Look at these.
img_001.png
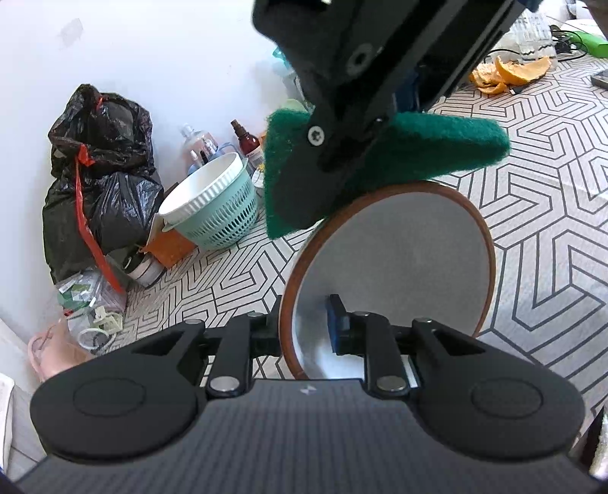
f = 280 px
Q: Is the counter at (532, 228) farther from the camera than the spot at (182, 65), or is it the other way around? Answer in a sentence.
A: The spot at (182, 65), it's more distant.
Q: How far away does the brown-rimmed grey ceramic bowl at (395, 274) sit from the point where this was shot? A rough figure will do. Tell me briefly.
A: About 124 millimeters from the camera.
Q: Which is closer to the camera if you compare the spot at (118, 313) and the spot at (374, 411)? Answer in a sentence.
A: The spot at (374, 411) sits closer.
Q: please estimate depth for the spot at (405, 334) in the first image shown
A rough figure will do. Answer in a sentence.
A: I'd estimate 91 millimeters.
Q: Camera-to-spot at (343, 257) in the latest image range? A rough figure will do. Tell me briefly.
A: Roughly 114 millimeters.
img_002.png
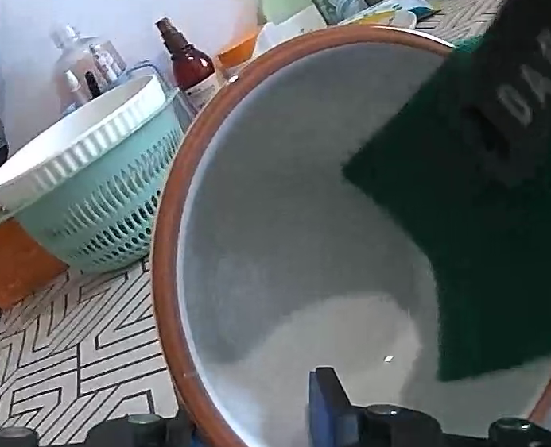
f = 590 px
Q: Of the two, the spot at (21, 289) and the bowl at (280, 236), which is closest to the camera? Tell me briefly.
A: Closer: the bowl at (280, 236)
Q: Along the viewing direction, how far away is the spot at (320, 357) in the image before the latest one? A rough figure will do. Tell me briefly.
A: Close to 116 millimeters.
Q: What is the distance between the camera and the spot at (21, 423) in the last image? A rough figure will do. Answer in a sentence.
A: It's about 302 millimeters away.
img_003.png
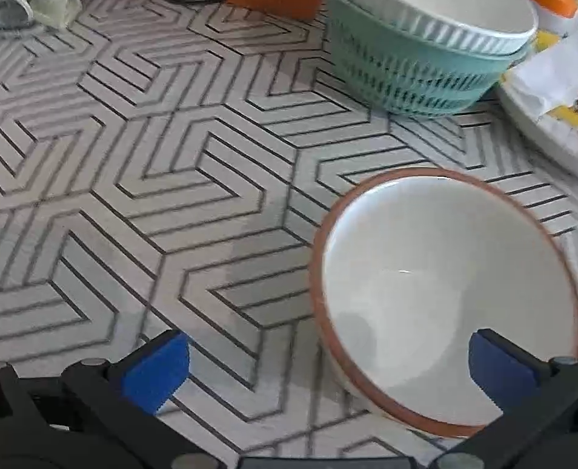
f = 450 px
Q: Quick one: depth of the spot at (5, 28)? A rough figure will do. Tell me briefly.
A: Looks like 314 millimeters.
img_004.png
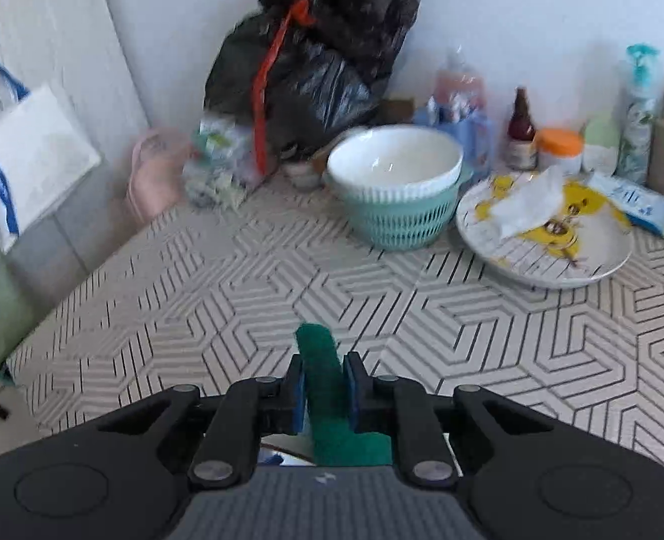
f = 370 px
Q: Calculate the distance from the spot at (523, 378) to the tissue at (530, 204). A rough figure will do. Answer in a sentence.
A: It's about 207 millimeters.
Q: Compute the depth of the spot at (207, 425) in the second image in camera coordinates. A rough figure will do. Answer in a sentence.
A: That's 109 millimeters.
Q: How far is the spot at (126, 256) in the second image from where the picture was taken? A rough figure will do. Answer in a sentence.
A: It's roughly 386 millimeters from the lens.
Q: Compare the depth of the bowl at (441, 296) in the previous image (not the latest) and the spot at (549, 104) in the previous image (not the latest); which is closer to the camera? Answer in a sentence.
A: The bowl at (441, 296) in the previous image (not the latest) is nearer the lens.
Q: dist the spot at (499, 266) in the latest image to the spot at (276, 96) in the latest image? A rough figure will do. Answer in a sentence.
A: That's roughly 366 millimeters.
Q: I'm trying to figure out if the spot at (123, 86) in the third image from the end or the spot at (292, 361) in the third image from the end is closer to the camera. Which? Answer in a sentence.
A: The closer one is the spot at (292, 361) in the third image from the end.
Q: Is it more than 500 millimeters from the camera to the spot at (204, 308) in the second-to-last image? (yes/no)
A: no
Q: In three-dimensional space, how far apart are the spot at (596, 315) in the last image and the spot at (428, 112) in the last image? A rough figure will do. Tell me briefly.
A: approx 303 millimeters
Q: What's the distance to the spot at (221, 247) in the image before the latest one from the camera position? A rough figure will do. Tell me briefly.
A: Approximately 232 millimeters.
